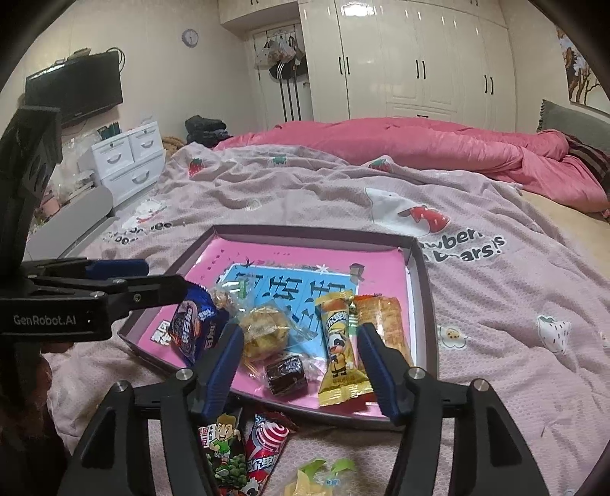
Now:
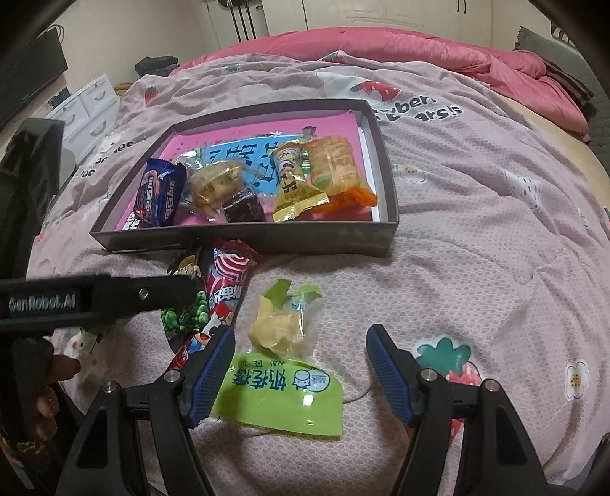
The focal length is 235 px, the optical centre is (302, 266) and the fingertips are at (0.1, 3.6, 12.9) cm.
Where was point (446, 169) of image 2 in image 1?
[486, 329]
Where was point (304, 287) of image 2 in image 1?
[338, 461]
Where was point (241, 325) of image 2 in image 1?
[274, 482]
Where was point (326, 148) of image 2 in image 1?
[377, 315]
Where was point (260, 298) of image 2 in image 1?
[297, 469]
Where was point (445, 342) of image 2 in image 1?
out of view
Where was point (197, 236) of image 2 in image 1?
[238, 396]
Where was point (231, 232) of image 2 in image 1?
[275, 407]
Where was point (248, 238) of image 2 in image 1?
[290, 413]
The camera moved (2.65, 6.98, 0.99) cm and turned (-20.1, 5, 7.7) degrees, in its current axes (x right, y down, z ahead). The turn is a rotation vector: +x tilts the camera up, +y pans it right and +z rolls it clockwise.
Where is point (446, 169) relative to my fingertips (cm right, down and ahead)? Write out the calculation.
In image 1: (486, 329)
Lens distortion: too large to triangulate
Depth by eye ~ 18.7 cm
Right of the camera ~ 14.4 cm
Down from the camera ~ -9.7 cm
Offset = (right, down, depth) - fingertips = (14.4, -9.7, 18.7) - (0.1, 3.6, 12.9) = (14.3, -13.3, 5.8) cm
Between the fingers? no
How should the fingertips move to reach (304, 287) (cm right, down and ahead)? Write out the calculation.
In image 1: (338, 461)
Lens distortion: too large to triangulate
Depth by eye ~ 15.2 cm
Right of the camera = (x - centre x) * depth / focal length = (304 - 302) * 15.2 / 235 = 0.1 cm
Down from the camera = (y - centre y) * depth / focal length = (287 - 266) * 15.2 / 235 = 1.4 cm
Offset = (right, down, depth) - fingertips = (0.1, 1.4, 15.2) - (0.1, 3.6, 12.9) = (0.0, -2.2, 2.3) cm
Between the fingers? no
